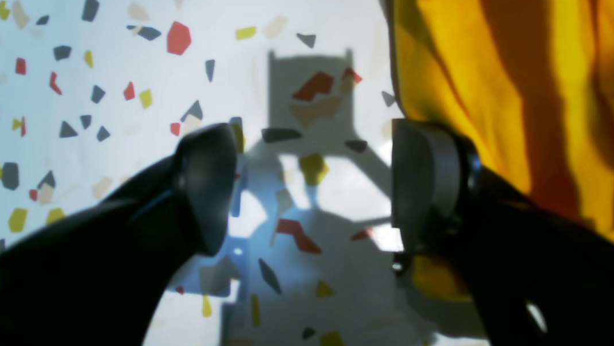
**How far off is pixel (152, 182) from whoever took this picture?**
7.9 centimeters

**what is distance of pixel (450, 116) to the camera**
11.2 centimeters

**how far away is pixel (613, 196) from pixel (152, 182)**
15.0 centimeters

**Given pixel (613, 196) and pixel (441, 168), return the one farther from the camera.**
pixel (613, 196)

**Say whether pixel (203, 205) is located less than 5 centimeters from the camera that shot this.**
no

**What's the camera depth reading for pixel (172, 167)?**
8.2 centimeters

